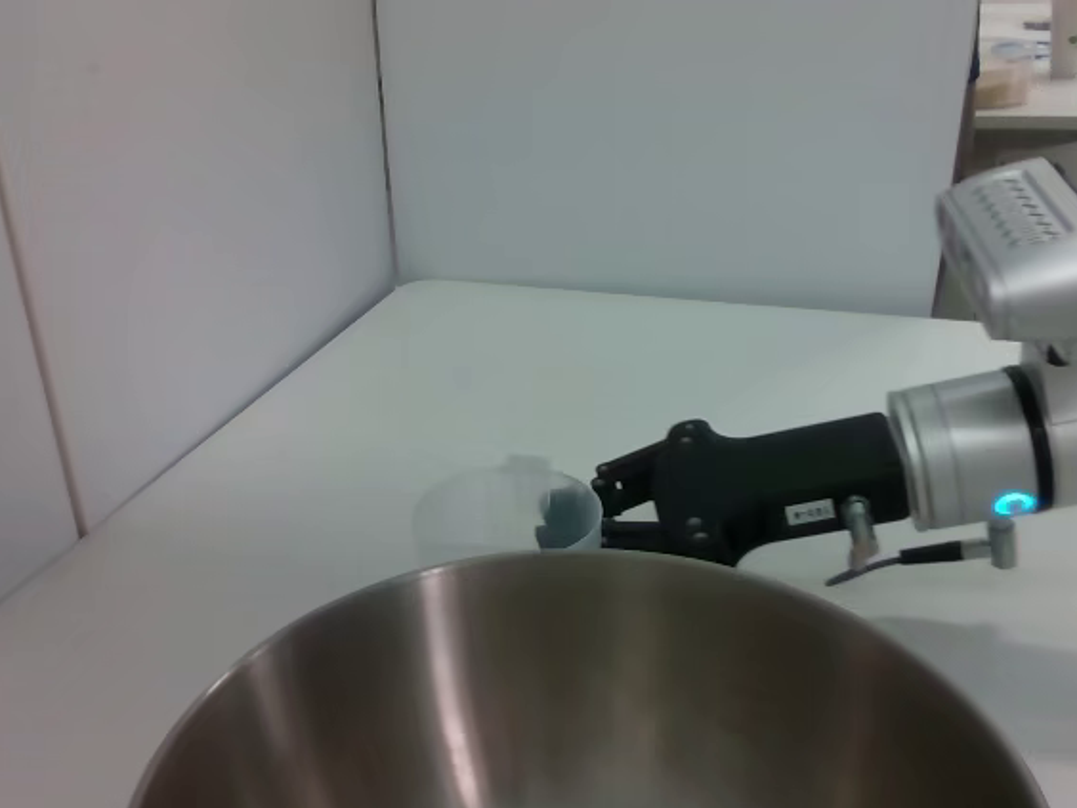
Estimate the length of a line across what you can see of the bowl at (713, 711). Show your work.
True span ≈ 22.3 cm
Opposite edges: (170, 734), (995, 734)
Span in the image = 995 - 170 = 825 px
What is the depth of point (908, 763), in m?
0.345
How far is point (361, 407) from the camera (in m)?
0.707
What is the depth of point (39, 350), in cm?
53.6
